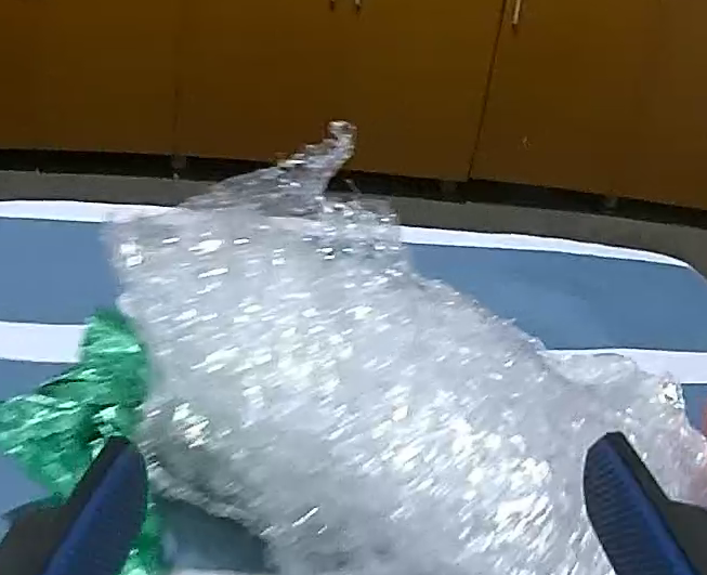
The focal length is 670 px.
* **the spot at pixel (643,361) observed depth:** 13.0 in
* **the spot at pixel (702,389) camera range:** 12.3 in
* **3D distance between the spot at pixel (276,276) and the spot at pixel (48,224):** 9.6 in
